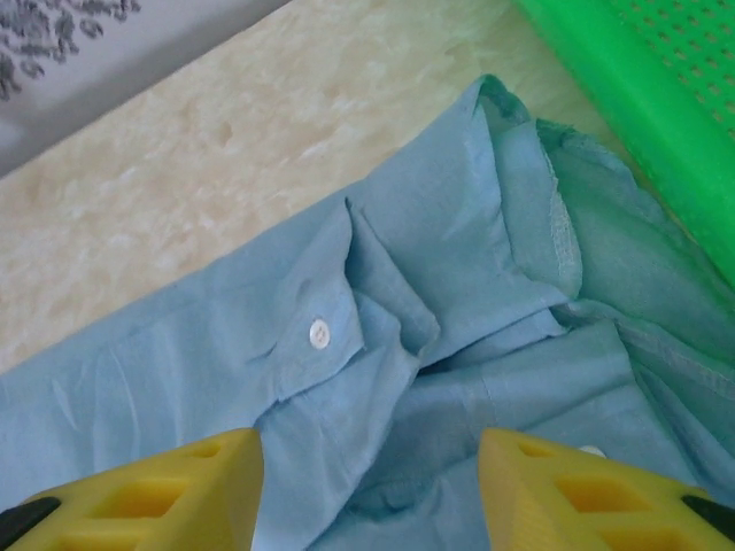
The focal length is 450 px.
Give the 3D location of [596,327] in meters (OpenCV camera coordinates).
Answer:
(0.085, 0.017, 0.166)

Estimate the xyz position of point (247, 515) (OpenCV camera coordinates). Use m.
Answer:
(-0.022, 0.044, 0.084)

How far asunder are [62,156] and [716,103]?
0.43 meters

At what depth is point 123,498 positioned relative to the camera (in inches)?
2.70

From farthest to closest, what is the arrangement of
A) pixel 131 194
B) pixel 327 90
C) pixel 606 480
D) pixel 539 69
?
pixel 131 194 > pixel 327 90 > pixel 539 69 > pixel 606 480

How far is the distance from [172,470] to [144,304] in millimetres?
213

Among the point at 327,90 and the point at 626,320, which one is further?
the point at 327,90

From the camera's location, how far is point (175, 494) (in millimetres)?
70

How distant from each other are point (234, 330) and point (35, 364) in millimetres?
140

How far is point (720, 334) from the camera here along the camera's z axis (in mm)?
163

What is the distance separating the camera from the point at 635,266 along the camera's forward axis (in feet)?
0.58

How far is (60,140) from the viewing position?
386 millimetres

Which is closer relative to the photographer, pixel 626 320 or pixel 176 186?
pixel 626 320

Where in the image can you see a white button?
[319, 334]

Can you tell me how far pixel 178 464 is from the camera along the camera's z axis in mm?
74

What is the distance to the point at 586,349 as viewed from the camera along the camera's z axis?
0.16 meters

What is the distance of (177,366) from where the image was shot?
0.24 m

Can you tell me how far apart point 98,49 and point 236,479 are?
1.241 ft
